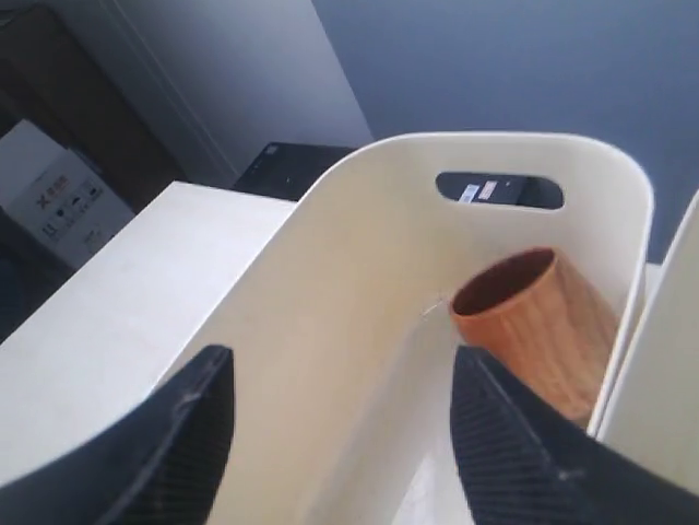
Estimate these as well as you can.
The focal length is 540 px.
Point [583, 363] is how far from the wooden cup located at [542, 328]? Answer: 2.5 cm
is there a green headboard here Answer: no
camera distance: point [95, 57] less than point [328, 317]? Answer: no
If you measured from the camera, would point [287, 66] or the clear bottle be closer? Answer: clear bottle not found
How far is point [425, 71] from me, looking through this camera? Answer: 77.2 cm
